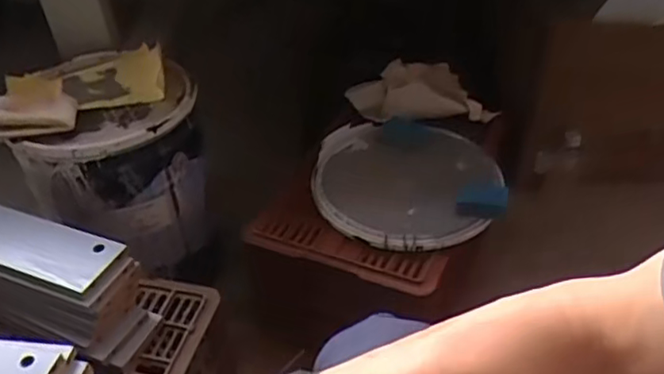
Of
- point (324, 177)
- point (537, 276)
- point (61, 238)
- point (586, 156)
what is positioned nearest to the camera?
point (61, 238)

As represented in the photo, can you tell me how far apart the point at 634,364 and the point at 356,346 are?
0.19 metres

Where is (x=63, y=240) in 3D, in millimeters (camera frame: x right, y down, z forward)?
(-323, 65, 749)

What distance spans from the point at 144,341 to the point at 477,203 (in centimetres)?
47.2

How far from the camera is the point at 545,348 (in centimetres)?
34.8

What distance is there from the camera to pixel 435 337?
359mm

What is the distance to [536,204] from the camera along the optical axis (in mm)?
1191

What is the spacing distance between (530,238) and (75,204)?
2.758 ft

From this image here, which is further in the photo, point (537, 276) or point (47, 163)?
point (537, 276)

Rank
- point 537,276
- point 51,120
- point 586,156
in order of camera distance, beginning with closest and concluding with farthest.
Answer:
point 51,120 < point 586,156 < point 537,276

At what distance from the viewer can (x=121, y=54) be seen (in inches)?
38.83

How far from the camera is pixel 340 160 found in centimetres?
97.2

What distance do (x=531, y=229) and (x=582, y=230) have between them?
0.11 m

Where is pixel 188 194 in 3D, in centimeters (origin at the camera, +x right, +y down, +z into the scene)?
(-22.1, 1.1, 95.7)

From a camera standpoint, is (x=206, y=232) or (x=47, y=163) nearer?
(x=47, y=163)

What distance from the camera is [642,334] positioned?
1.098ft

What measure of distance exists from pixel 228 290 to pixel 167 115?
0.35 metres

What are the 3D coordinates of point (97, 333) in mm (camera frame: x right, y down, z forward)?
(-270, 170, 717)

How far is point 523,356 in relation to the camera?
0.35 meters

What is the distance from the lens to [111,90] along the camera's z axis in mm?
920

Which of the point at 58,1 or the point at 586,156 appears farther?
the point at 586,156

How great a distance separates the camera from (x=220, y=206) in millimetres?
1431

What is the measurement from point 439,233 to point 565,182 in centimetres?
43.5
